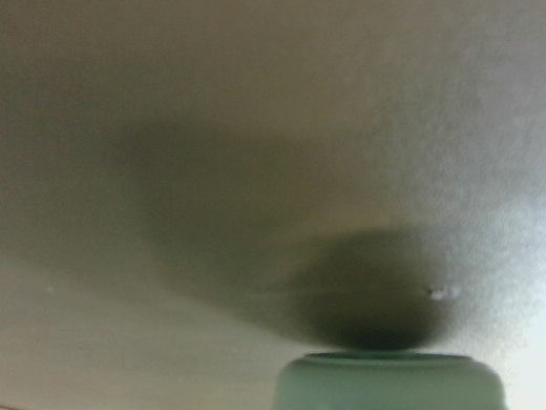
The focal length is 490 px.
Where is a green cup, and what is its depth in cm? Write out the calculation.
Position in the image: (330, 393)
Endpoints: (275, 393), (503, 393)
Size in the image = 503 - 275 = 228 px
Physical size ≈ 5.1 cm
Depth = focal length * physical size / size in the image = 490 * 5.1 / 228 = 11.0 cm
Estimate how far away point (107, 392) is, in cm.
21.0
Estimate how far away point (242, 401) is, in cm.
21.6
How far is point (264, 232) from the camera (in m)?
0.088
